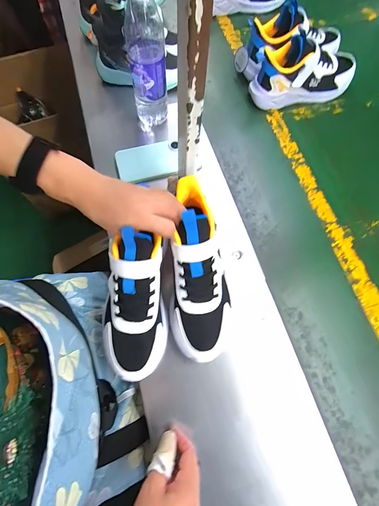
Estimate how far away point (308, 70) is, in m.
0.516
